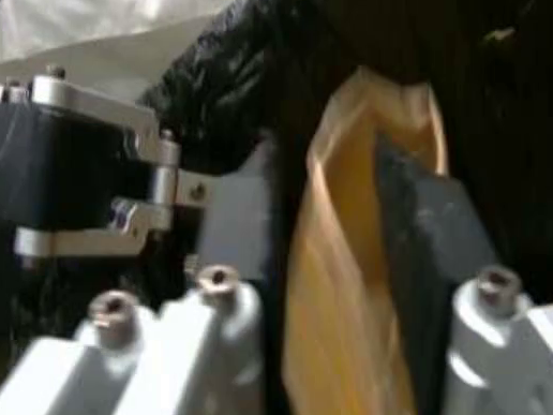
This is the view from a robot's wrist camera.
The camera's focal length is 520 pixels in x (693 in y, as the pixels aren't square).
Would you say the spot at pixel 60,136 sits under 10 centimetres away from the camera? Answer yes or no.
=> No
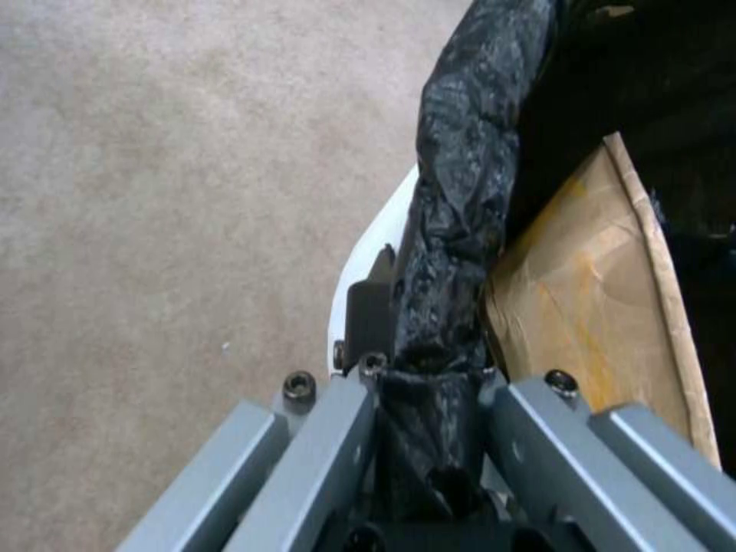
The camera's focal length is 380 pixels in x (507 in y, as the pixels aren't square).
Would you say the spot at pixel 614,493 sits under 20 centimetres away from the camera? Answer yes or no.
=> Yes
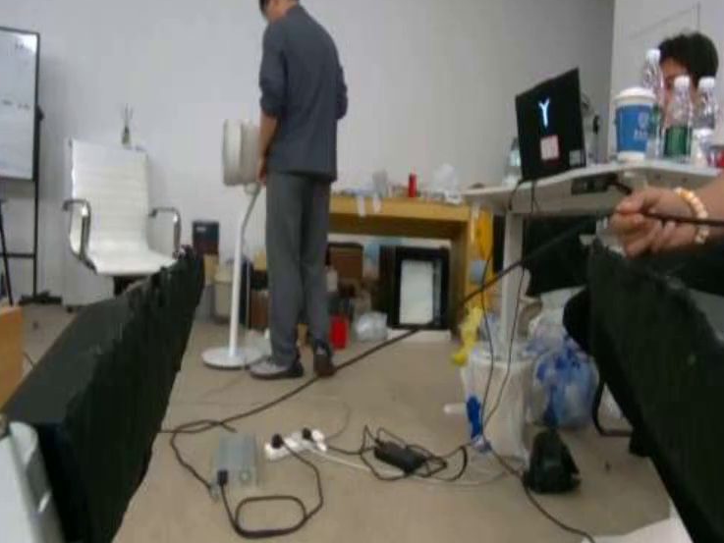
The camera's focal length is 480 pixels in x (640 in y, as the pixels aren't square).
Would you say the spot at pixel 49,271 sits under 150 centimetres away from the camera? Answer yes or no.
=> No
